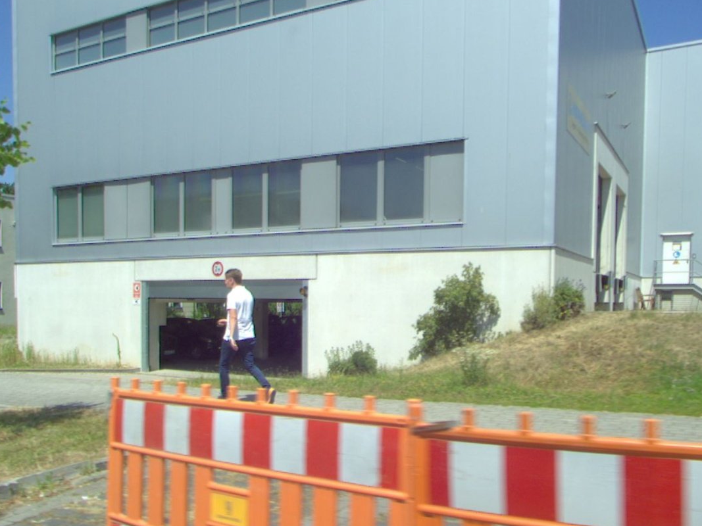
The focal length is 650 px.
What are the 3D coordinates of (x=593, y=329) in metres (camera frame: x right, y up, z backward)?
(4.57, -1.21, -12.13)

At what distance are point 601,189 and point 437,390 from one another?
13785 mm

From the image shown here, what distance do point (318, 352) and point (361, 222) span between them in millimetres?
3323

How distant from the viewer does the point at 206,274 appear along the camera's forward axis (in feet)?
59.7

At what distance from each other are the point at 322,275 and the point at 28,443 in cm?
1008

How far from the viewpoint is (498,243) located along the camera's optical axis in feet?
46.7

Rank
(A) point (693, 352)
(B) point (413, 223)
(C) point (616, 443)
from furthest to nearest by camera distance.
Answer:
(B) point (413, 223) > (A) point (693, 352) > (C) point (616, 443)

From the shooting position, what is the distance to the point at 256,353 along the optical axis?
9.18 meters

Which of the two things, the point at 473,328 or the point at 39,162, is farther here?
the point at 473,328

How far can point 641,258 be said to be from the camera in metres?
29.4

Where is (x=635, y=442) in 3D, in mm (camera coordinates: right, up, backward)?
(2794, -1698, -6216)

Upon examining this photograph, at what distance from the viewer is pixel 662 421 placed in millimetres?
7294

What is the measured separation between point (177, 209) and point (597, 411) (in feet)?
52.7

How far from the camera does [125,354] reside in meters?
19.7

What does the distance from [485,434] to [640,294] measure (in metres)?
23.3

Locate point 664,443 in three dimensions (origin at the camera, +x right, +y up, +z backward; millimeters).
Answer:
(3071, -1696, -6197)

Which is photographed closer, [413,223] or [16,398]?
[16,398]

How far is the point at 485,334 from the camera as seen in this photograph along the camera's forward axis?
14201 millimetres

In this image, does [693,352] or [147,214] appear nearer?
[693,352]

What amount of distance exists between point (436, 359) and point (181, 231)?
896cm

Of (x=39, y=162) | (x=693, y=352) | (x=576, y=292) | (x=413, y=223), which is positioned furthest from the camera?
(x=413, y=223)

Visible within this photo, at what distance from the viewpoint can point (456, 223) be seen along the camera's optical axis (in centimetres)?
1473

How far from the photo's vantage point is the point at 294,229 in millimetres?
16982
